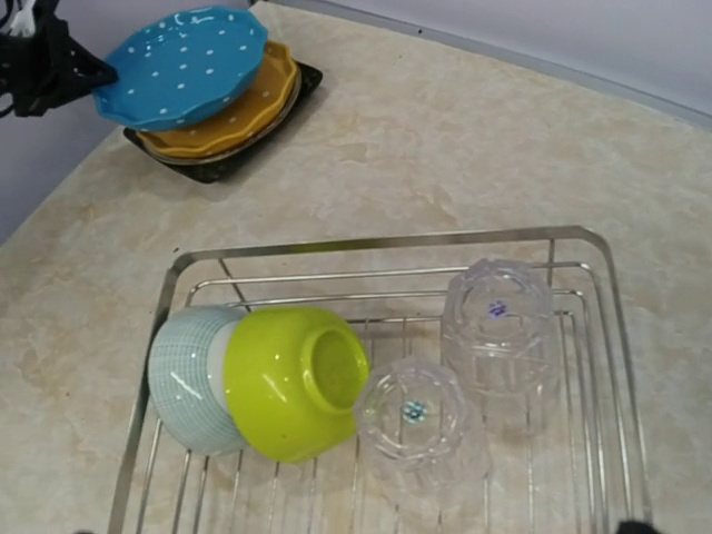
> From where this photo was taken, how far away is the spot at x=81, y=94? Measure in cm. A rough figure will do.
55
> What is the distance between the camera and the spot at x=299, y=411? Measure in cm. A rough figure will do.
34
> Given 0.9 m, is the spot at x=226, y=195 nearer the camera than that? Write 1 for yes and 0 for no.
1
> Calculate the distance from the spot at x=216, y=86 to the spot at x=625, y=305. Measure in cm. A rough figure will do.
44
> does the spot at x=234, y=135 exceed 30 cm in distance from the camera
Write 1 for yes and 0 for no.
1
